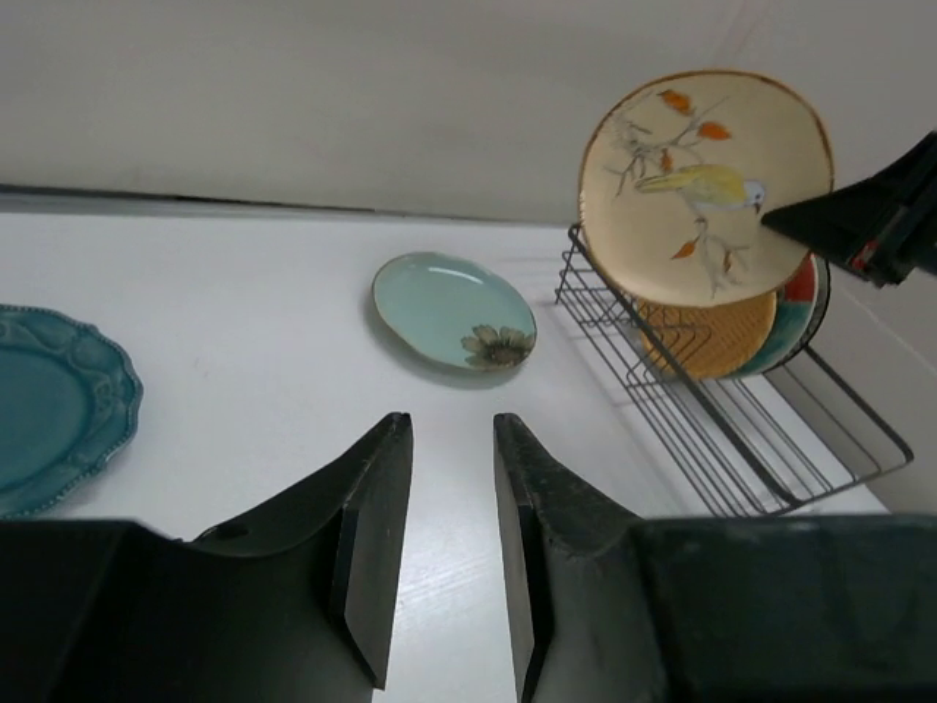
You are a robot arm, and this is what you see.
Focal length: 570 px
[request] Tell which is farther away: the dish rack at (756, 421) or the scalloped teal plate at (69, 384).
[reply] the dish rack
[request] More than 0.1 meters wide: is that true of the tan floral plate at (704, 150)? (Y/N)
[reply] Y
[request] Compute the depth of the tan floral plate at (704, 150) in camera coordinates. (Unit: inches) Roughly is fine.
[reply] 18 inches
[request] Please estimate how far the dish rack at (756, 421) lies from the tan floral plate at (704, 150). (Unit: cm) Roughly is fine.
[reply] 43 centimeters
